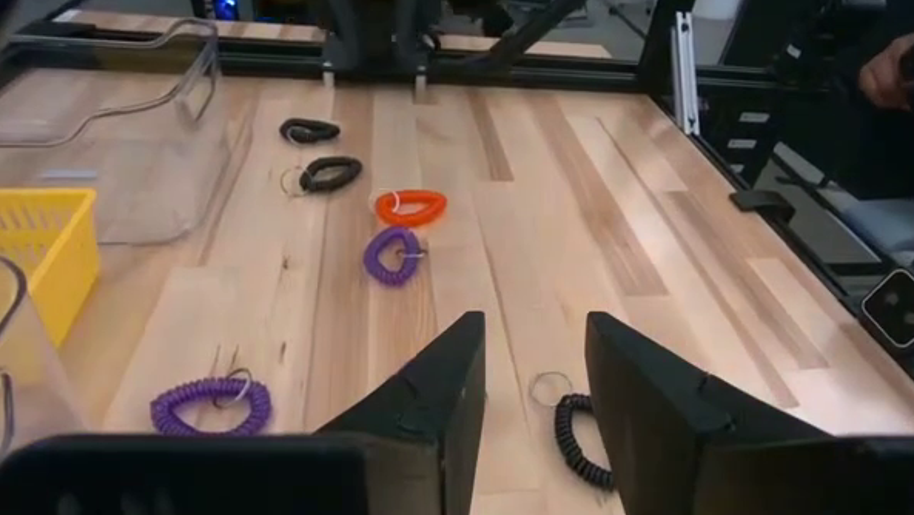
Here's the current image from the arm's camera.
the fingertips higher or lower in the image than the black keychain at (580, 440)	higher
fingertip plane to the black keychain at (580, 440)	13.2 cm
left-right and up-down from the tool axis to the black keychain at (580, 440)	right: 3.8 cm; down: 14.2 cm
